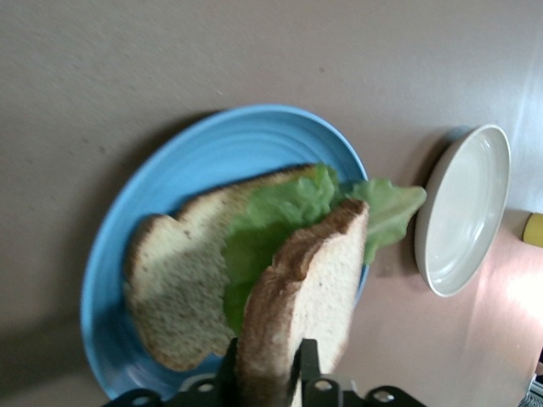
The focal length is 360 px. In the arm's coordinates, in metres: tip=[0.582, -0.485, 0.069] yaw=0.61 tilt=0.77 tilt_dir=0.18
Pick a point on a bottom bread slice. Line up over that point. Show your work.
Bottom bread slice: at (179, 286)
Spot straight below the gripper: (228, 319)
Error right in the image: about -0.017 m
Error up in the image: about 0.021 m
Image right, in the arm's axes = (cos(yaw), sin(yaw)) = (cos(0.61), sin(0.61)) = (0.820, 0.573)
Image up, in the arm's axes = (-sin(yaw), cos(yaw)) = (-0.573, 0.820)
Move = error right * image right + error up * image up = -0.017 * (0.820, 0.573) + 0.021 * (-0.573, 0.820) = (-0.026, 0.007) m
Target = tip + move = (0.582, -0.485) + (-0.026, 0.007) = (0.556, -0.478) m
Length of the move = sqrt((-0.026)^2 + 0.007^2) = 0.027 m
Lined up before the move (within 0.02 m)? 0.027 >= 0.02, so no
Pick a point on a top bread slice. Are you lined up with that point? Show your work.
Top bread slice: at (309, 303)
Spot straight below the gripper: (228, 319)
Error right in the image: about 0.015 m
Error up in the image: about 0.027 m
Image right, in the arm's axes = (cos(yaw), sin(yaw)) = (cos(0.61), sin(0.61)) = (0.820, 0.573)
Image up, in the arm's axes = (-sin(yaw), cos(yaw)) = (-0.573, 0.820)
Move = error right * image right + error up * image up = 0.015 * (0.820, 0.573) + 0.027 * (-0.573, 0.820) = (-0.003, 0.031) m
Target = tip + move = (0.582, -0.485) + (-0.003, 0.031) = (0.579, -0.454) m
Length of the move = sqrt((-0.003)^2 + 0.031^2) = 0.031 m
Lined up (within 0.02 m)? 0.031 >= 0.02, so no
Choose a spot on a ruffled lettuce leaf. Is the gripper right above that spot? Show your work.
Ruffled lettuce leaf: at (276, 224)
Spot straight below the gripper: (228, 319)
Error right in the image: about 0.035 m
Error up in the image: about 0.045 m
Image right, in the arm's axes = (cos(yaw), sin(yaw)) = (cos(0.61), sin(0.61)) = (0.820, 0.573)
Image up, in the arm's axes = (-sin(yaw), cos(yaw)) = (-0.573, 0.820)
Move = error right * image right + error up * image up = 0.035 * (0.820, 0.573) + 0.045 * (-0.573, 0.820) = (0.003, 0.057) m
Target = tip + move = (0.582, -0.485) + (0.003, 0.057) = (0.585, -0.428) m
Length of the move = sqrt(0.003^2 + 0.057^2) = 0.057 m
Lined up (within 0.02 m)? 0.057 >= 0.02, so no
